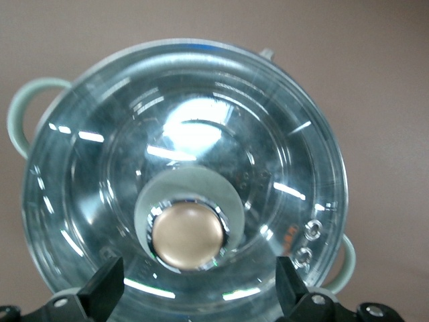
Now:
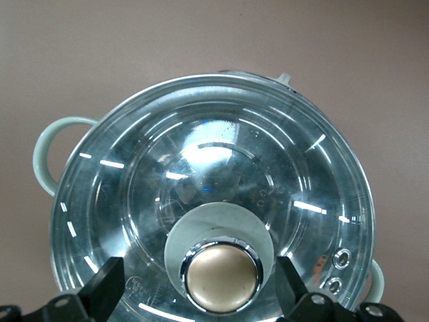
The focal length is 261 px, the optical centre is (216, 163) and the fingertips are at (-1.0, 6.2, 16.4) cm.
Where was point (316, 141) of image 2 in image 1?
[301, 124]
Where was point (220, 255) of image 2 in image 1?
[187, 214]
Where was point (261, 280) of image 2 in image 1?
[228, 240]
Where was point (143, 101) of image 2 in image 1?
[120, 65]
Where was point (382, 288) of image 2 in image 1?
[353, 264]
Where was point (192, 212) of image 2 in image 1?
[164, 175]
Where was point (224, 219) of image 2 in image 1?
[196, 183]
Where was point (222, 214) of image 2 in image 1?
[194, 177]
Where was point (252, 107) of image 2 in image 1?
[236, 83]
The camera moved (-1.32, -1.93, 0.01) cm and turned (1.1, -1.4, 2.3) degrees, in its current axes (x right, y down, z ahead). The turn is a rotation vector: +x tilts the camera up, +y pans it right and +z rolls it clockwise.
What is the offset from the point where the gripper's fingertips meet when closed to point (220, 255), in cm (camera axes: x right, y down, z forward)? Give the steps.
Match in image 1: (187, 214)
Lens distortion: small
With the camera's turn undone = (187, 214) rotated by (-1.1, 1.4, -2.3) degrees = (196, 220)
Parallax in y = 220 − 255 = -35 px
Pixels from centre = 220 − 163 = 57 px
Depth = (focal length × move down − pixels from centre × move ahead) / parallax = (261 × (-1.93) − 57 × 0.01) / (-35) = (-503.73 − 0.57) / (-35) = -504.3 / (-35) = 14.4 cm
Right of the camera = (x − centre x) × depth / focal length = (220 − 216) × 14.4 / 261 = 0.2 cm
Down from the camera = (y − centre y) × depth / focal length = (255 − 163) × 14.4 / 261 = 5.1 cm
From the fingertips = (right, down, depth) − fingertips = (0.2, 5.1, 14.4) − (-1.0, 6.2, 16.4) = (1.2, -1.1, -2.0) cm
Between the fingers? maybe
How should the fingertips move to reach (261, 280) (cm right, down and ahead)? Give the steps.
Match in image 1: (228, 240)
Lens distortion: small
With the camera's turn undone = (228, 240) rotated by (-1.1, 1.4, -2.3) degrees = (238, 245)
Parallax in y = 245 − 280 = -35 px
Pixels from centre = 245 − 163 = 82 px
Depth = (focal length × move down − pixels from centre × move ahead) / parallax = (261 × (-1.93) − 82 × 0.01) / (-35) = (-503.73 − 0.82) / (-35) = -504.55 / (-35) = 14.4 cm
Right of the camera = (x − centre x) × depth / focal length = (261 − 216) × 14.4 / 261 = 2.5 cm
Down from the camera = (y − centre y) × depth / focal length = (280 − 163) × 14.4 / 261 = 6.5 cm
From the fingertips = (right, down, depth) − fingertips = (2.5, 6.5, 14.4) − (-1.0, 6.2, 16.4) = (3.5, 0.3, -2.0) cm
Between the fingers? maybe
